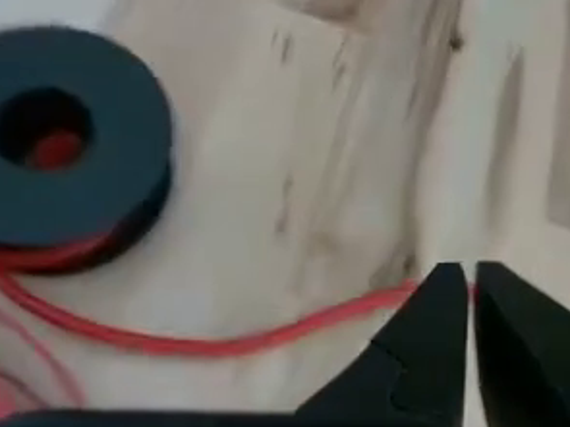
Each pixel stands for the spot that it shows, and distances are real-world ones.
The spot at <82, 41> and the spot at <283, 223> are 84 millimetres apart.
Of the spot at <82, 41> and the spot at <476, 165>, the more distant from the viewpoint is the spot at <476, 165>.
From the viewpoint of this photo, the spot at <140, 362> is 197 millimetres away.
